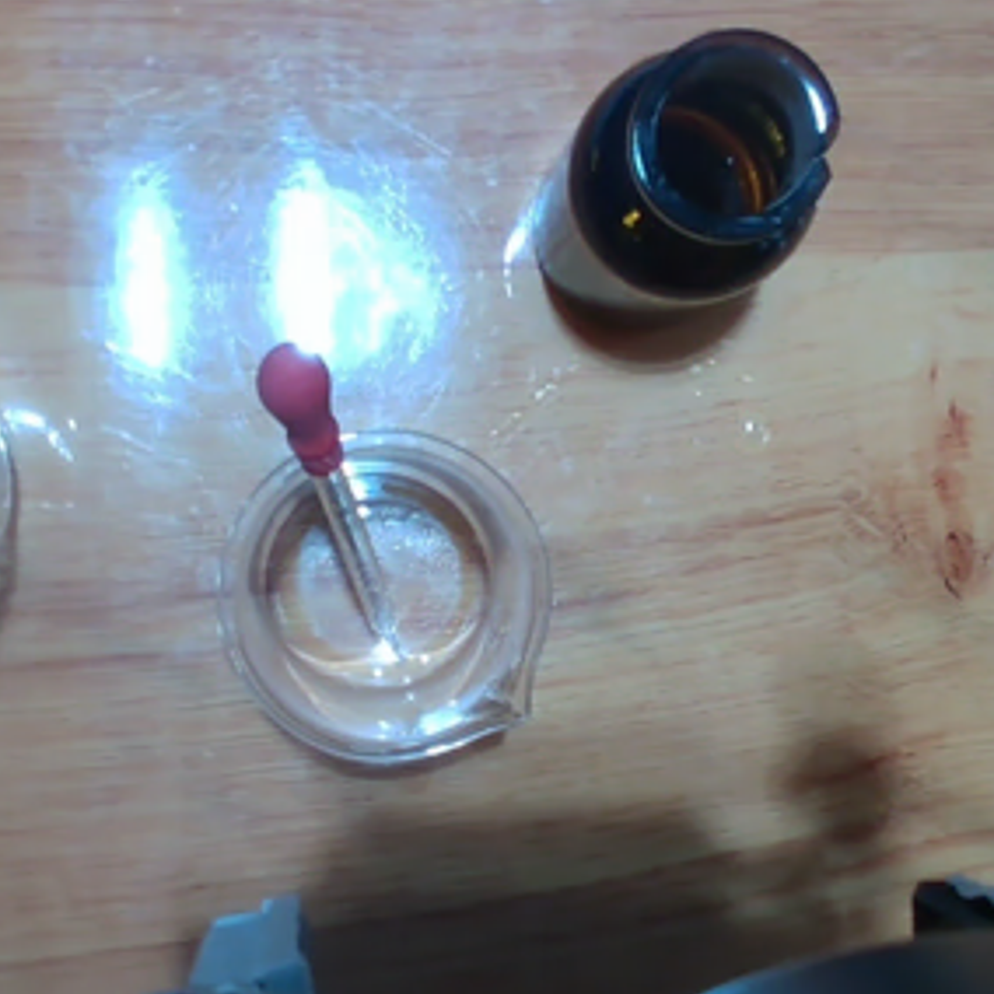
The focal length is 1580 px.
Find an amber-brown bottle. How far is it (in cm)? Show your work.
Position in the image: (687, 187)
Edges: (584, 117), (798, 236)
Size in the image = √((798 − 584)² + (236 − 117)²) = 245 px
Real size ≈ 5.3 cm
Depth = focal length × real size ÷ size in the image = 1580 × 5.3 ÷ 245 = 34.2 cm
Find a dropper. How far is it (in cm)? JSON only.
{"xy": [288, 379], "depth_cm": 30.0}
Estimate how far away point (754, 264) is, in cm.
33.7
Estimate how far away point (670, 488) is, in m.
0.423
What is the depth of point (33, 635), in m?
0.425
